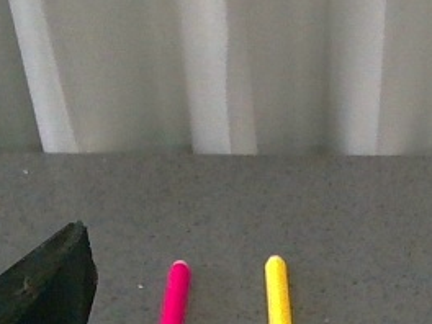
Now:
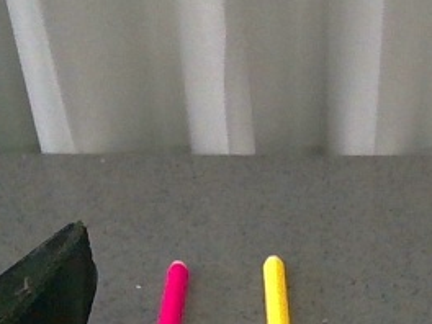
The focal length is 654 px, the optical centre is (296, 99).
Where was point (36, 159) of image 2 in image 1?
[38, 158]
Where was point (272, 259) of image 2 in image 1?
[274, 259]
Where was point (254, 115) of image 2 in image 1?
[256, 115]
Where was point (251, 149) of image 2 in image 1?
[253, 149]
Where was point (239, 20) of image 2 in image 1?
[242, 20]
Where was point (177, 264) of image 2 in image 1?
[179, 263]
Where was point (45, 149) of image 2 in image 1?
[47, 148]
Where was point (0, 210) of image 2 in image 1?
[2, 209]
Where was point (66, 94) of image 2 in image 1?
[68, 93]
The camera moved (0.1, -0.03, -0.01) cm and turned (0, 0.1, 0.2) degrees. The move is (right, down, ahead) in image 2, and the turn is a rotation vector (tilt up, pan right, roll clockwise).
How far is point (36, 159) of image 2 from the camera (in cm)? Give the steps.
Match in image 1: (38, 158)
Lens distortion: small
Corrected for the turn = (38, 158) rotated by (0, -0.1, -0.2) degrees = (37, 159)
Shift in x = 37 − 36 = 1 px, too small to triangulate
Depth ≈ 66.3 cm
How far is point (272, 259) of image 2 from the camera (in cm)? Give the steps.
Match in image 1: (274, 259)
Lens distortion: small
Corrected for the turn = (274, 259) rotated by (0, -0.1, -0.2) degrees = (273, 259)
Shift in x = 273 − 272 = 1 px, too small to triangulate
Depth ≈ 51.0 cm
